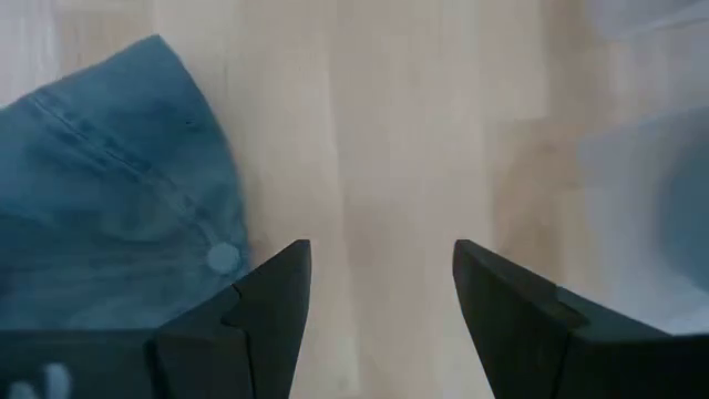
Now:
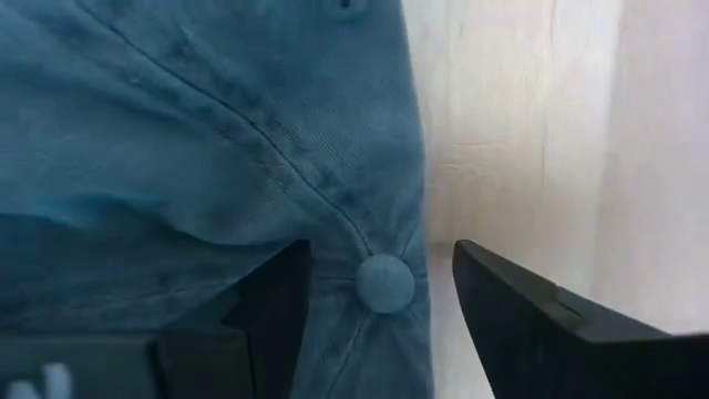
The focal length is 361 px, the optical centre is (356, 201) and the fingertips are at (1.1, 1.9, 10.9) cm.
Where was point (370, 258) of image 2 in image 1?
[216, 245]
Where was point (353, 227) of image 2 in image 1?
[206, 229]
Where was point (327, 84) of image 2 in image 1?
[184, 157]
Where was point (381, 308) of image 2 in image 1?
[223, 272]
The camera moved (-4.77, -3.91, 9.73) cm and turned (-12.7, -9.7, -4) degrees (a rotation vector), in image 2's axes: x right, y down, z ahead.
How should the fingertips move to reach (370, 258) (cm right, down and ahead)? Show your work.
Same point in image 1: (216, 245)
Lens distortion: small
Corrected for the turn = (216, 245) rotated by (12.7, 9.7, 4) degrees = (283, 157)
Parallax in y = 157 − 258 = -101 px
Pixels from centre = 157 − 201 = -44 px
Depth = (focal length × move down − pixels from centre × move ahead) / parallax = (361 × (-3.91) − (-44) × 9.73) / (-101) = (-1411.51 − (-428.12)) / (-101) = -983.39 / (-101) = 9.7 cm
Right of the camera = (x − centre x) × depth / focal length = (370 − 356) × 9.7 / 361 = 0.4 cm
Down from the camera = (y − centre y) × depth / focal length = (258 − 201) × 9.7 / 361 = 1.5 cm
From the fingertips = (right, down, depth) − fingertips = (0.4, 1.5, 9.7) − (1.1, 1.9, 10.9) = (-0.7, -0.4, -1.2) cm
Would the fingertips close on that exact spot? yes
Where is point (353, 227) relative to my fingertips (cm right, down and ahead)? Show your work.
Same point in image 1: (206, 229)
Lens distortion: small
Corrected for the turn = (206, 229) rotated by (12.7, 9.7, 4) degrees = (274, 141)
Parallax in y = 141 − 227 = -86 px
Pixels from centre = 141 − 201 = -60 px
Depth = (focal length × move down − pixels from centre × move ahead) / parallax = (361 × (-3.91) − (-60) × 9.73) / (-86) = (-1411.51 − (-583.8)) / (-86) = -827.71 / (-86) = 9.6 cm
Right of the camera = (x − centre x) × depth / focal length = (353 − 356) × 9.6 / 361 = -0.1 cm
Down from the camera = (y − centre y) × depth / focal length = (227 − 201) × 9.6 / 361 = 0.7 cm
From the fingertips = (right, down, depth) − fingertips = (-0.1, 0.7, 9.6) − (1.1, 1.9, 10.9) = (-1.2, -1.2, -1.3) cm
Would the fingertips close on that exact spot? maybe
